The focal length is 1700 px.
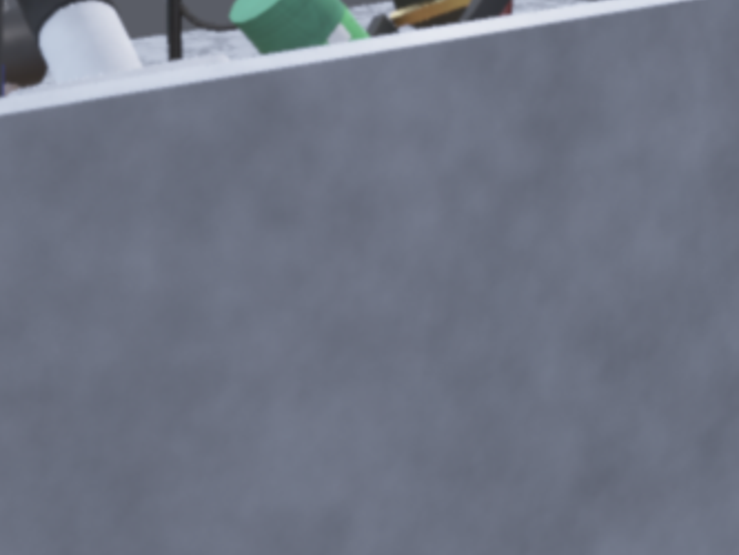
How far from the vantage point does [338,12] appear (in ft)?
3.457

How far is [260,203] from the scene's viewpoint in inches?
25.15

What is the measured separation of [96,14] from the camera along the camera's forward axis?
0.826m

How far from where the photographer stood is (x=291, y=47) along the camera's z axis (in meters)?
1.044

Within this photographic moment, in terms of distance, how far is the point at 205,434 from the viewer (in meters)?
0.652

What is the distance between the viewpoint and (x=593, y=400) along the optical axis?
2.607 feet
